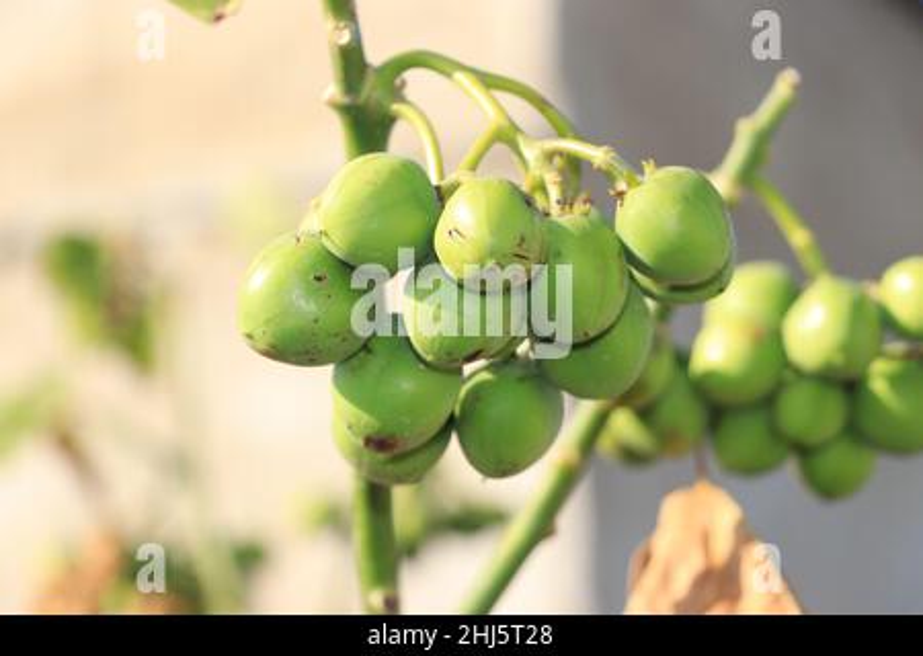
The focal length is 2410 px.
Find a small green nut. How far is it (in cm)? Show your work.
Pixel: (300, 304)
Edge pixels: (273, 240), (323, 363)
Size in pixels = √((323 − 273)² + (363 − 240)²) = 133 px
True size ≈ 2.4 cm
Distance from the camera = focal length × true size / size in pixels = 2410 × 2.4 / 133 = 43.5 cm
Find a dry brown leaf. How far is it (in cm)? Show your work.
Pixel: (706, 562)
Edge pixels: (643, 544), (796, 601)
Size in pixels = √((796 − 643)² + (601 − 544)²) = 163 px
True size ≈ 3.6 cm
Distance from the camera = focal length × true size / size in pixels = 2410 × 3.6 / 163 = 53.2 cm
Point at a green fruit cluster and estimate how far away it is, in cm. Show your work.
Pixel: (487, 310)
Edge pixels: (241, 326), (725, 281)
Size in pixels = √((725 − 241)² + (326 − 281)²) = 486 px
True size ≈ 9.0 cm
Distance from the camera = focal length × true size / size in pixels = 2410 × 9.0 / 486 = 44.6 cm
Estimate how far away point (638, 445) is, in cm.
60.1
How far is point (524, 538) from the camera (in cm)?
51.7
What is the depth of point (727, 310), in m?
0.583
